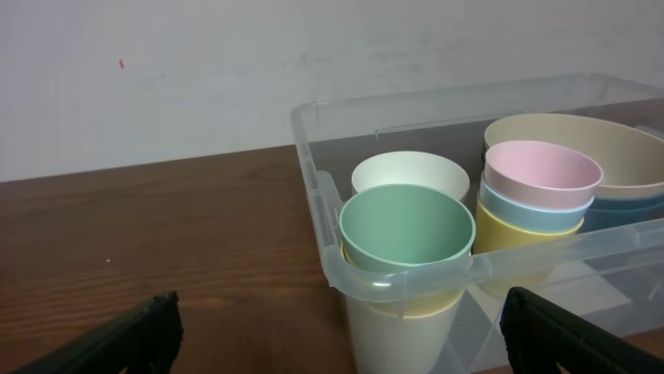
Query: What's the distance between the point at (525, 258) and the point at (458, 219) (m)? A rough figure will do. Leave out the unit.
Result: 0.05
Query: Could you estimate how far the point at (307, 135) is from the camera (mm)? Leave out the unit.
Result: 387
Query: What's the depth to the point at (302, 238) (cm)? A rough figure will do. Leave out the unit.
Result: 39
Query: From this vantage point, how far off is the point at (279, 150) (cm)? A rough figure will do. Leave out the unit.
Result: 61
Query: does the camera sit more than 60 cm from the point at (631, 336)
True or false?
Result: false
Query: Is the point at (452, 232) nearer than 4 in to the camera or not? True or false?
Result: false
